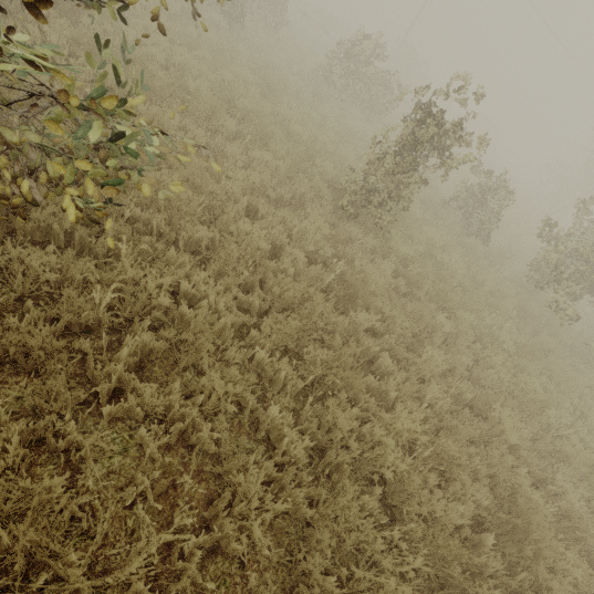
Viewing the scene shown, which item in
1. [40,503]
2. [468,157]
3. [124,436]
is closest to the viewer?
[40,503]

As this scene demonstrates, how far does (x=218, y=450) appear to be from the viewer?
325 centimetres

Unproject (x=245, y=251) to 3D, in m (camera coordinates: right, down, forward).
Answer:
(-0.71, -0.61, 4.89)

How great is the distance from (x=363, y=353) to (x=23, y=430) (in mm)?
4084

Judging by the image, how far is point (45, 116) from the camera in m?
2.06

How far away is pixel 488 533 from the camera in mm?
3902

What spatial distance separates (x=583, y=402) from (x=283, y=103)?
1092 cm

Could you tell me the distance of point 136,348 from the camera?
11.2 feet

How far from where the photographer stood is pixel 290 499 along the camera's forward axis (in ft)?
9.67

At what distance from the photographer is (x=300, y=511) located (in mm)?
3126

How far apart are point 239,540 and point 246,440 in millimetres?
855

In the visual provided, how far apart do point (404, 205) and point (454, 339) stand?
9.86ft

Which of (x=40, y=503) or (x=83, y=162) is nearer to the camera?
(x=83, y=162)

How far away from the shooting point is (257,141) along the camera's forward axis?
8.32 m

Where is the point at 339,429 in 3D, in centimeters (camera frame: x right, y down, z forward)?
(46, 147, 383)

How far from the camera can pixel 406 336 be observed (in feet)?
20.0

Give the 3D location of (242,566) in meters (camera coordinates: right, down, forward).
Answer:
(-0.44, 2.20, 2.77)

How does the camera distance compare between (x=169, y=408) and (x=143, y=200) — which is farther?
(x=143, y=200)

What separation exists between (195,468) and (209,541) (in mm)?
620

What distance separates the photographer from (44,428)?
269 cm

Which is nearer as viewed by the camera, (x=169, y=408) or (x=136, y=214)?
(x=169, y=408)

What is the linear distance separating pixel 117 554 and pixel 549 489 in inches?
226

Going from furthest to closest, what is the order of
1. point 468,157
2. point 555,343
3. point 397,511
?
point 555,343 → point 468,157 → point 397,511
